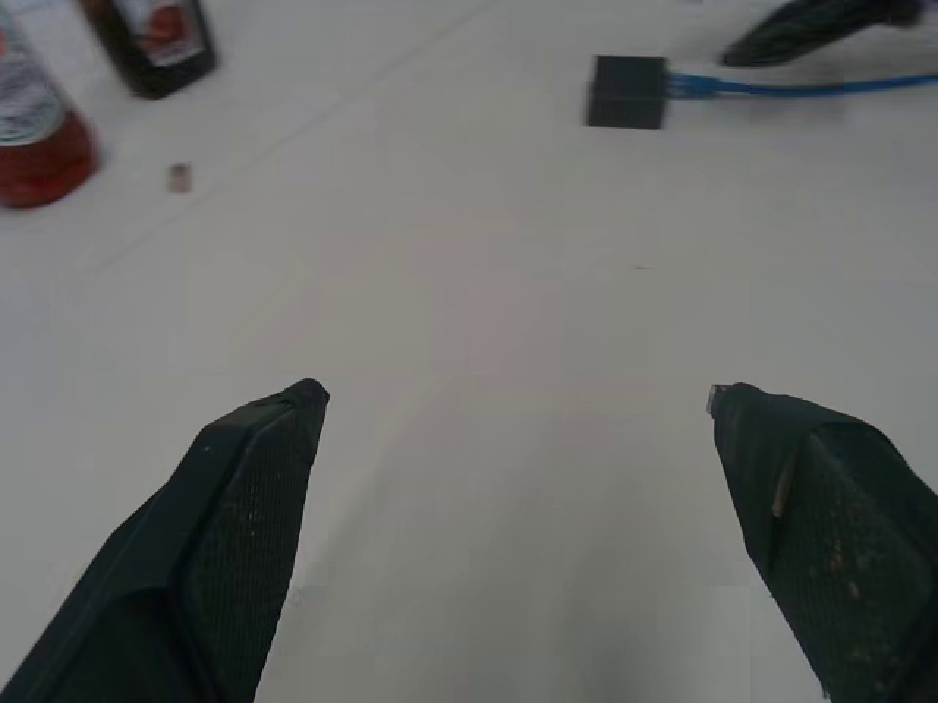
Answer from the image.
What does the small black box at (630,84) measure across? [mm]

About 41 mm

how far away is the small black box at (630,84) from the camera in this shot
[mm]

About 323 mm

